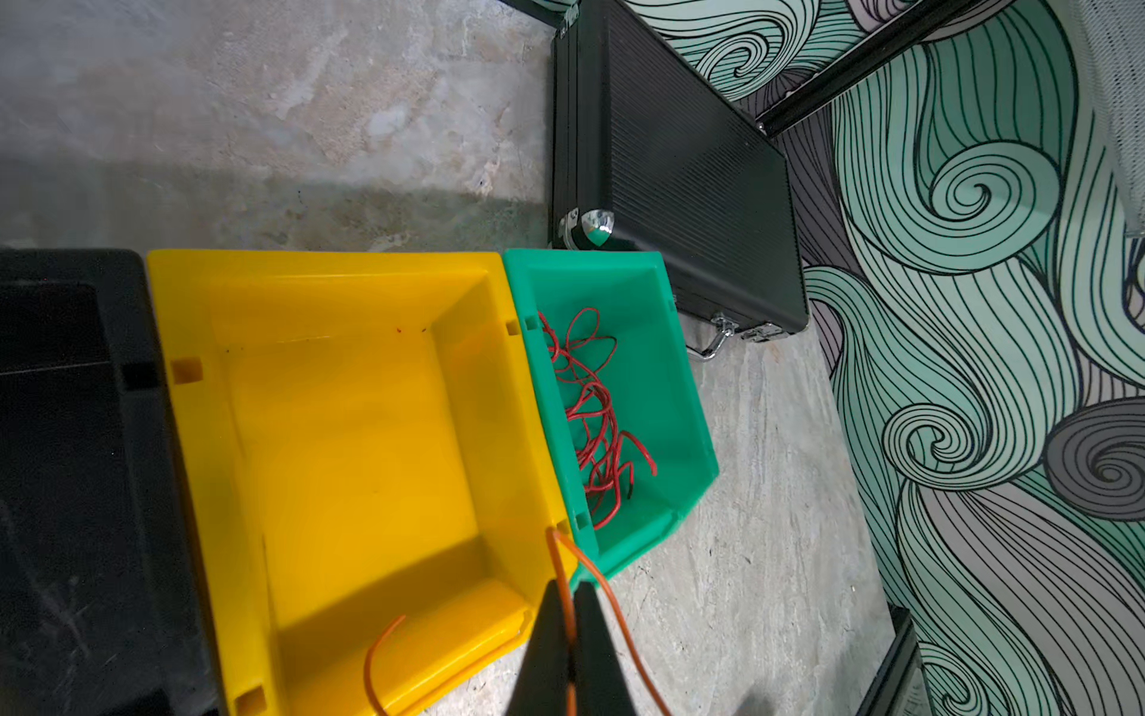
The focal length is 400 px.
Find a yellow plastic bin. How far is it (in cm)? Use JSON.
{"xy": [376, 496], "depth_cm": 20.6}
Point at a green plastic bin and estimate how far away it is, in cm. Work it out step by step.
Position in the image: (558, 281)
Edges: (578, 252), (656, 544)
Size in the image = sqrt((656 - 578)^2 + (544 - 252)^2) = 302 px
True size ≈ 18.5 cm
Depth = focal length * true size / size in the image = 400 * 18.5 / 302 = 24.5 cm
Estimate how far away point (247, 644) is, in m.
0.11
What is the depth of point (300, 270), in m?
0.14
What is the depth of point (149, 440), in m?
0.11
